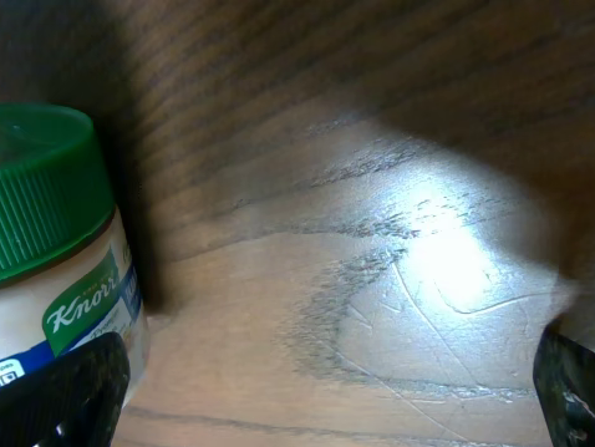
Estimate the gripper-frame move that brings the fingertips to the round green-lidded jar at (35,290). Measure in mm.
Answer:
62 millimeters to the left / 22 millimeters up / 1 millimeter back
